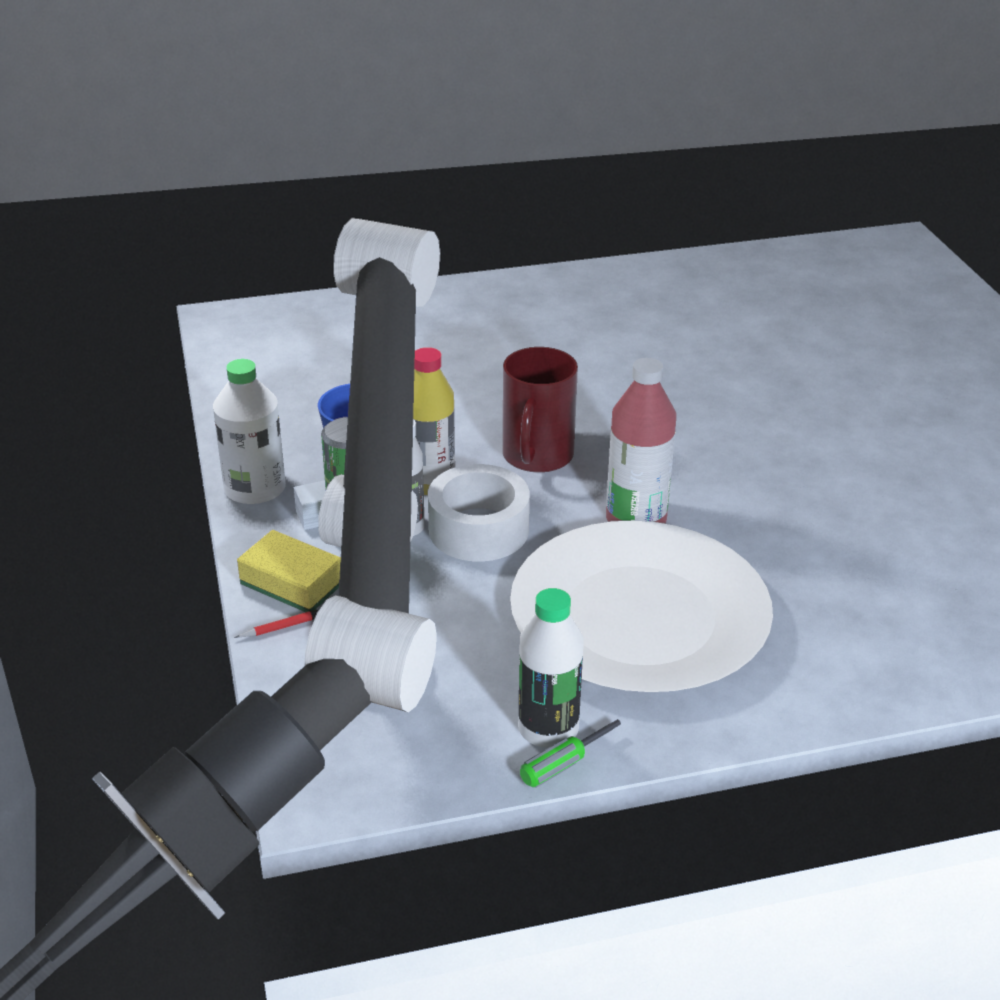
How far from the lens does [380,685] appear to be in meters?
0.924

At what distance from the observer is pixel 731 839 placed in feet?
7.557

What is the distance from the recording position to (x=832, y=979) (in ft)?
3.297

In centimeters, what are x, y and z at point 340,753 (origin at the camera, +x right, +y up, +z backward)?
(-14.1, -22.3, -128.3)

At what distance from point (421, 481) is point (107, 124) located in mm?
2942

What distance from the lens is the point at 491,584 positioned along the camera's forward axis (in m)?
1.470

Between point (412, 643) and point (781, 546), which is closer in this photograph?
point (412, 643)

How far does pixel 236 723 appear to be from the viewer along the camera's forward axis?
901 mm

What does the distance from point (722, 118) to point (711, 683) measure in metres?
3.393

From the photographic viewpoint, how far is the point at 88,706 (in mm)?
2531

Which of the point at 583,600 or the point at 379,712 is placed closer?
the point at 379,712

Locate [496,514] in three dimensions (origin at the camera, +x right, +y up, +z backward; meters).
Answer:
(-0.004, -0.015, -1.484)

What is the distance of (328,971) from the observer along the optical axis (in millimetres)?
892

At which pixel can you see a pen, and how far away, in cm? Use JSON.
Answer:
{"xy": [280, 624], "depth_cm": 140.8}

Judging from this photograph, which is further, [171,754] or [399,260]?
[399,260]

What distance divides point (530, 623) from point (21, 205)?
3.333m

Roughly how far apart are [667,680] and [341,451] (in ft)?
1.278

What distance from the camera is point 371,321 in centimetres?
111.6
